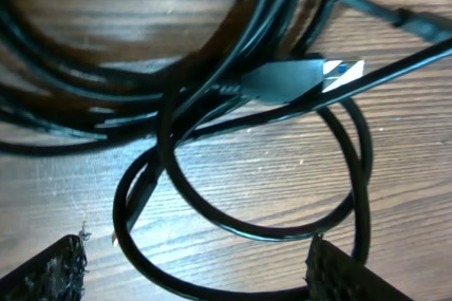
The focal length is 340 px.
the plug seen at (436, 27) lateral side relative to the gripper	right
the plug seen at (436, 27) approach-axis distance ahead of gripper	71 mm
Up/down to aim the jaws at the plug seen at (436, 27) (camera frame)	up
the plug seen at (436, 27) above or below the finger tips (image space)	above
